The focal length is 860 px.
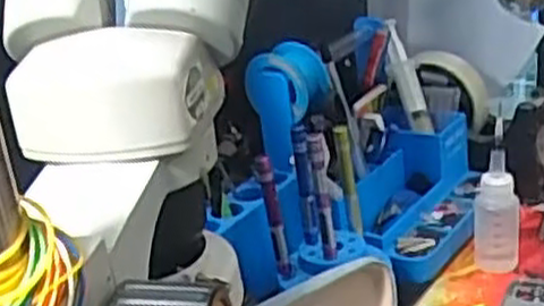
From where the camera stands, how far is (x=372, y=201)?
0.662 m

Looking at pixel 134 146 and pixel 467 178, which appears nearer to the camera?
pixel 134 146

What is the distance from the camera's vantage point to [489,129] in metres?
0.737

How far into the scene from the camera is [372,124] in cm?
67.5

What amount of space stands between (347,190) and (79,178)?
22.7 cm

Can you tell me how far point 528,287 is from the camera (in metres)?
0.591

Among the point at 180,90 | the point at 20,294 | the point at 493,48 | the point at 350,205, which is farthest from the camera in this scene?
the point at 493,48

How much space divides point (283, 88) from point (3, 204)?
1.090 feet

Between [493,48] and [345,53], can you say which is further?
[493,48]

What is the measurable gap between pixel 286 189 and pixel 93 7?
0.241 meters

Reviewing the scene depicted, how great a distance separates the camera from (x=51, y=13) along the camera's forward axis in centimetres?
41.1

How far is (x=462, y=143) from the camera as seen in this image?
0.696 metres

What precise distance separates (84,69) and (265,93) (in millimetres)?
206

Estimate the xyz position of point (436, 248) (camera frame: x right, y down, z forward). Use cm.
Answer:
(11.7, 6.8, 61.7)

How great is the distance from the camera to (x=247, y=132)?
2.020ft

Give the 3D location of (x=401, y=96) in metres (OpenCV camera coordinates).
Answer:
(0.106, -0.046, 0.715)

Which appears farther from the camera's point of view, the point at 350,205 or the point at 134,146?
the point at 350,205

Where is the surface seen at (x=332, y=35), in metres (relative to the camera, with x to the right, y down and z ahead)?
(0.048, -0.092, 0.685)

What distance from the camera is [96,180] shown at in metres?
0.403

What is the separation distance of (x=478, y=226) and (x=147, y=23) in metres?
0.302

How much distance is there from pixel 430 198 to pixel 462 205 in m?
0.025

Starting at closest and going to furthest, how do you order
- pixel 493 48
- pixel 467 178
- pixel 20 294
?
pixel 20 294
pixel 467 178
pixel 493 48

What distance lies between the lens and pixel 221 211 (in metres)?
0.597
